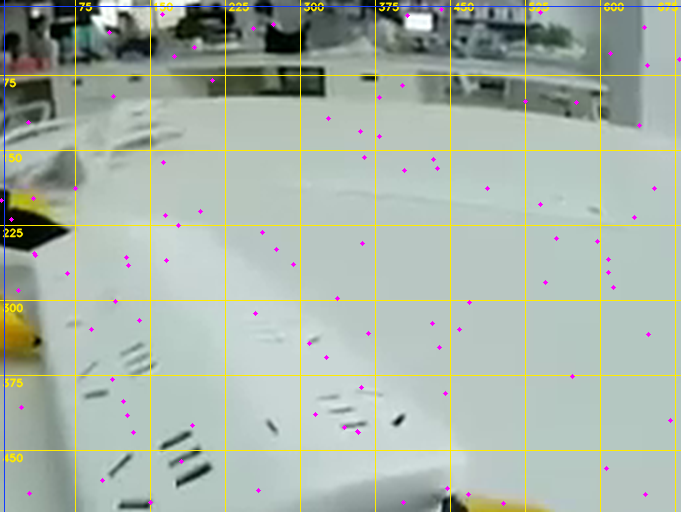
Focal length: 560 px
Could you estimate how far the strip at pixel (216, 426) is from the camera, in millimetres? 135 mm
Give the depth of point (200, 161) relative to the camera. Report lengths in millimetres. 556 mm
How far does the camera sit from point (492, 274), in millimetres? 324 mm
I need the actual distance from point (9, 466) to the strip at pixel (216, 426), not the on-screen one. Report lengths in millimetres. 82 mm
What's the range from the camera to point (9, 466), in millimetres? 150 mm
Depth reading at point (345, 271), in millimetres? 318 mm
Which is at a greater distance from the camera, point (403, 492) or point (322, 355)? Point (322, 355)
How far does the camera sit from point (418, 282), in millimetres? 309 mm
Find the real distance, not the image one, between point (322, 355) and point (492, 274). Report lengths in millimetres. 182 mm
